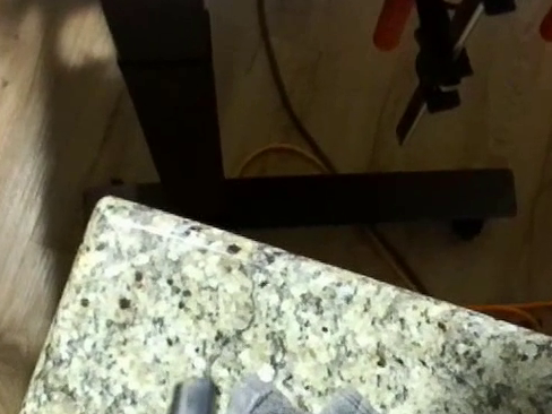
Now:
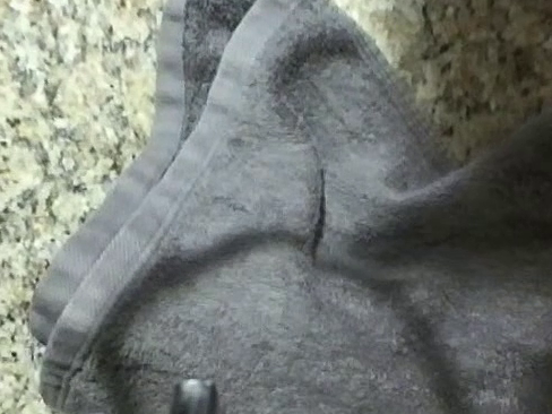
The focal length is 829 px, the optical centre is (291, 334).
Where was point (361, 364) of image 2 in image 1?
out of view
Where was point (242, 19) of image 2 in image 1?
out of view
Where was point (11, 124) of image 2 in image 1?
out of view
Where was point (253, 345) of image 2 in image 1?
out of view
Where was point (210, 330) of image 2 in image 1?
out of view
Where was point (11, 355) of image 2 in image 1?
out of view
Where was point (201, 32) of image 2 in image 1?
out of view
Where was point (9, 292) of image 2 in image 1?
out of view
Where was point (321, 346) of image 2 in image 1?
out of view
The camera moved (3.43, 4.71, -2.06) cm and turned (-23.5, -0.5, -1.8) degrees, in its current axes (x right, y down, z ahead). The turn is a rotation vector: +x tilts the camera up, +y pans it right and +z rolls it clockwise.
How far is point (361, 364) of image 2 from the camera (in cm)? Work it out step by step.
Same point in image 1: out of view, so can't triangulate
Estimated depth: about 52.9 cm
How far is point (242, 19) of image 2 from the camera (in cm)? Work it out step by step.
Same point in image 1: out of view, so can't triangulate
Estimated depth: about 46.3 cm
